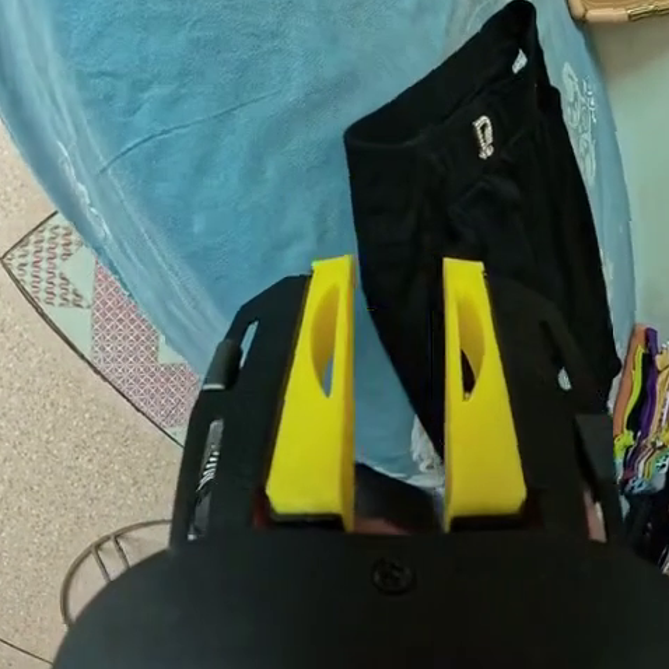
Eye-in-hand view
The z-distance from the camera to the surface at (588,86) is 819 millimeters.
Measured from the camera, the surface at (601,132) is 915 millimeters away.
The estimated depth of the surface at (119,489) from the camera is 996 millimeters.
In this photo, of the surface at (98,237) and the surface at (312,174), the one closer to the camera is the surface at (98,237).
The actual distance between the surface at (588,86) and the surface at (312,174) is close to 1073 millimeters.
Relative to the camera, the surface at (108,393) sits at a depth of 949 millimeters.
